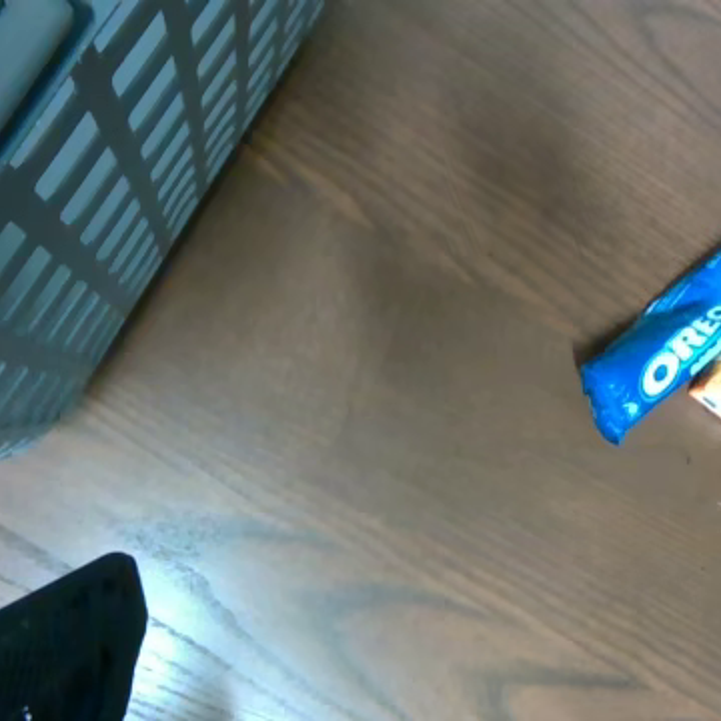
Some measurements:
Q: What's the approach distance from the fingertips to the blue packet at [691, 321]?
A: roughly 31 cm
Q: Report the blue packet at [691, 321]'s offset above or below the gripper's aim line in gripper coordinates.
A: down: 9 cm
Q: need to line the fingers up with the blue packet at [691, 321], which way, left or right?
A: right
